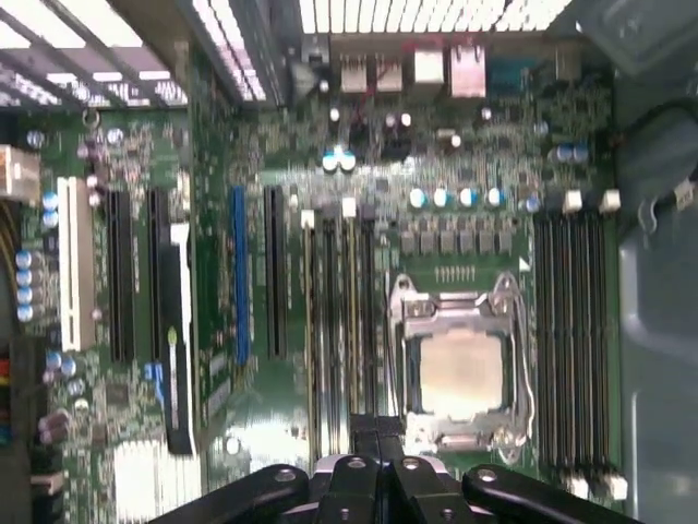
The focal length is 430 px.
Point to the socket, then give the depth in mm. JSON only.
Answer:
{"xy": [457, 372], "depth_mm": 225}

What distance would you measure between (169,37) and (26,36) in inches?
2.06

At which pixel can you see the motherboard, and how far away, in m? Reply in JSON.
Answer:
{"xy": [273, 437], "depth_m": 0.230}

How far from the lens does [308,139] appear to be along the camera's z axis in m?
0.231

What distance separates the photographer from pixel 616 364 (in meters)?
0.234

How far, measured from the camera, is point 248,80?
0.195m

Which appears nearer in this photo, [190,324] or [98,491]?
[190,324]

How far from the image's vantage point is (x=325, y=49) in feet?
0.669

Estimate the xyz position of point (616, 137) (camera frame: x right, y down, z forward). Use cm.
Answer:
(13.9, -6.8, 22.1)

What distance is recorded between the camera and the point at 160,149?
229 millimetres

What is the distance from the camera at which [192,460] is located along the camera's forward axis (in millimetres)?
220

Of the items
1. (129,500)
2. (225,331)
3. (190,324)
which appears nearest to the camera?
(190,324)

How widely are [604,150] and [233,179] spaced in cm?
20.2

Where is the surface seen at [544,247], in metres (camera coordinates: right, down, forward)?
(0.106, -0.011, 0.230)

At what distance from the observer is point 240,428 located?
0.753 ft

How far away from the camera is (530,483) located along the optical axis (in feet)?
0.322

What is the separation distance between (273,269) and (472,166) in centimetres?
12.0

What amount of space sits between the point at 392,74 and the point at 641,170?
0.136 m

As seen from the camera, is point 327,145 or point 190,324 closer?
point 190,324
